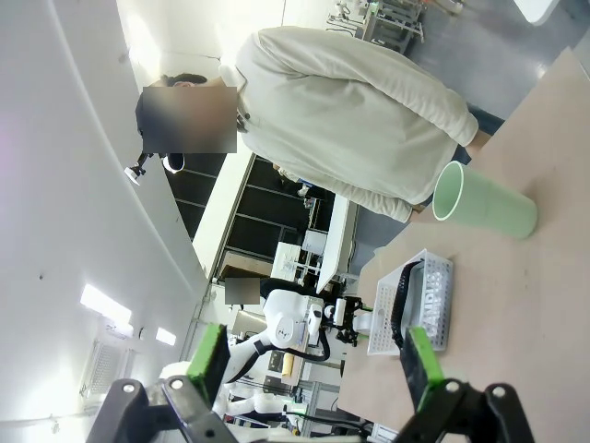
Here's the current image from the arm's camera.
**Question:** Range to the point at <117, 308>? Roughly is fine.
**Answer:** Approx. 265 cm.

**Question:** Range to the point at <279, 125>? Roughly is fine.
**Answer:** Approx. 84 cm.

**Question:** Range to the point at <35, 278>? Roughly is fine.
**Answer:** Approx. 156 cm.

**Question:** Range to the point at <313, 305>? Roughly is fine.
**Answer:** Approx. 99 cm.

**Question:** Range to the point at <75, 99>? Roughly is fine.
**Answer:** Approx. 161 cm.

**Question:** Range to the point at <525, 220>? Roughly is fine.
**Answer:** Approx. 41 cm.

